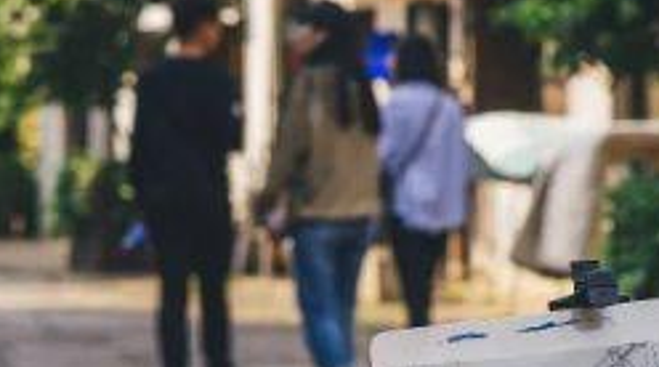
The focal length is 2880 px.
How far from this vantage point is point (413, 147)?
1242 centimetres

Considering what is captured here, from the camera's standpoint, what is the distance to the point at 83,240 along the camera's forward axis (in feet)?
77.3

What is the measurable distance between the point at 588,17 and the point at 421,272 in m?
1.43

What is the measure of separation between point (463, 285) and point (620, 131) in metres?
3.73

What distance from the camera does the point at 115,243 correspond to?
23.3 metres

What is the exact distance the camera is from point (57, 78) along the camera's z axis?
23.2m

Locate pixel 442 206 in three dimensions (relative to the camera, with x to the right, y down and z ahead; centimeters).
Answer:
(48, 10, 1228)

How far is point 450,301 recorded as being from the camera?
1929cm

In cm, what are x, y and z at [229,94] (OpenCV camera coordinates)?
(-40, -36, 1153)

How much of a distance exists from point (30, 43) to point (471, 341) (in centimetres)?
2075

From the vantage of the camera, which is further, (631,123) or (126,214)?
(126,214)

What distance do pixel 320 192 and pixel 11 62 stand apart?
56.0 ft

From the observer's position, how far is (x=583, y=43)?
42.8 ft

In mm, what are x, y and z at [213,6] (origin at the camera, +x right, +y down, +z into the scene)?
(-463, -707, 11551)

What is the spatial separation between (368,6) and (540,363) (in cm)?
2031

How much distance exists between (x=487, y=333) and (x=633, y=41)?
33.7 ft

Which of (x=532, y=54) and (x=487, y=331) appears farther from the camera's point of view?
(x=532, y=54)

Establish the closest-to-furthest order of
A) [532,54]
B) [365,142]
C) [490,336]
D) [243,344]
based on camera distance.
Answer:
[490,336]
[365,142]
[243,344]
[532,54]

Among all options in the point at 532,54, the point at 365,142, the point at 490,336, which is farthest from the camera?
the point at 532,54

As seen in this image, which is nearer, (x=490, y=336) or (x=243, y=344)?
(x=490, y=336)

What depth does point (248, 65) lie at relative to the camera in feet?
84.6

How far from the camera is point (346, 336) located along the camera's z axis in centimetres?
1076

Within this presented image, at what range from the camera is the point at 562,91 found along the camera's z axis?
19.6 m
